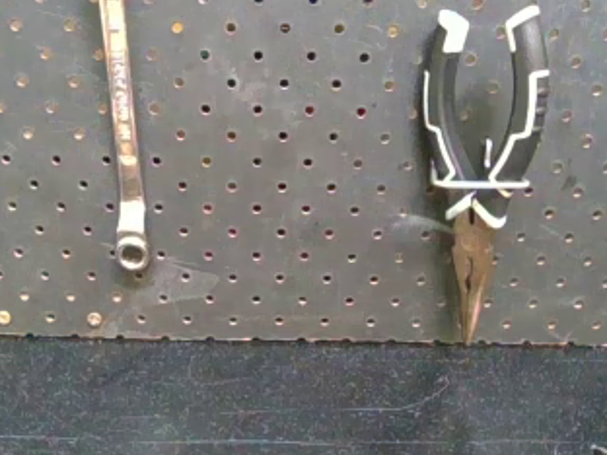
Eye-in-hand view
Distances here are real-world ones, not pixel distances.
The direct distance between point [421, 137] and point [152, 440] works out to 20.1 cm.
The image puts point [18, 411] at a depth of 30.4 cm.
The z-distance from the camera to point [90, 26] is 30.1 cm.
Seen from the camera, point [232, 107] lies at a depth of 31.8 cm.
Point [176, 53] is at a depth of 30.8 cm.
Point [18, 411] and point [232, 107] sit about 18.7 cm from each other.
